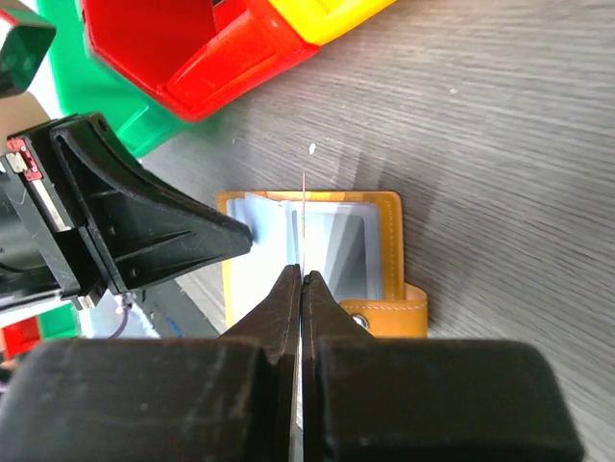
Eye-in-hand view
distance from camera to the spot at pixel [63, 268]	20 cm
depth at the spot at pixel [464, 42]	13 cm
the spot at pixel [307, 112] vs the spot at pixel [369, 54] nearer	The spot at pixel [369, 54]
